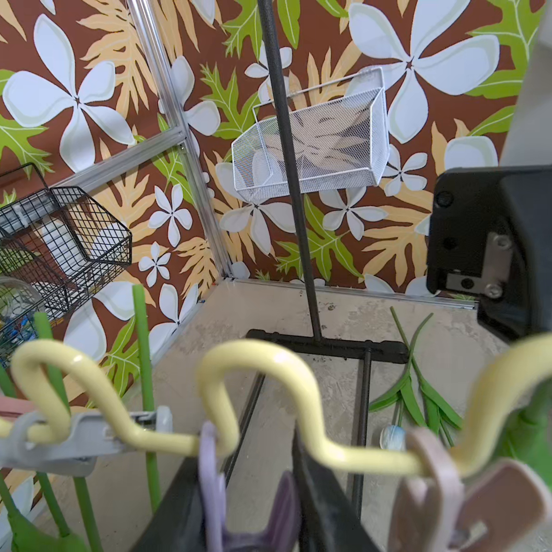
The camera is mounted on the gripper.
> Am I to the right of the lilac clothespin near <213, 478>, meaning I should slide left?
Yep
